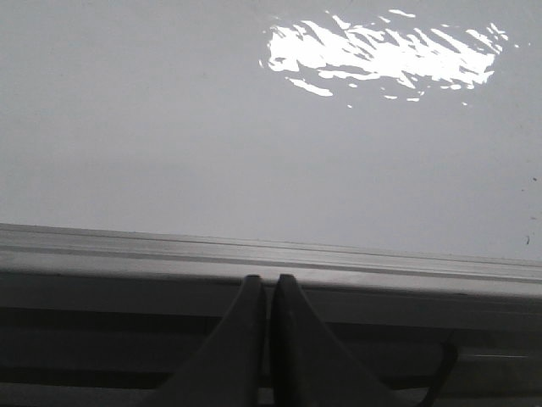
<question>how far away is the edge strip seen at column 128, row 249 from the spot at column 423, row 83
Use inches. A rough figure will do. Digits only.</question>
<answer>6</answer>
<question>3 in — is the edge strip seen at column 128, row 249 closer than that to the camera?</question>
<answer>Nope</answer>
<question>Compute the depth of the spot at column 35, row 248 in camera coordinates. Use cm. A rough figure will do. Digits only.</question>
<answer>17</answer>
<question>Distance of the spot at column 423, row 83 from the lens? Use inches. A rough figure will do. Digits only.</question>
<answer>8</answer>
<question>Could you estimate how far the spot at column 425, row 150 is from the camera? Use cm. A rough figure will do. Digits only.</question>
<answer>21</answer>
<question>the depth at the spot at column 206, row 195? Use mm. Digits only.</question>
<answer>188</answer>
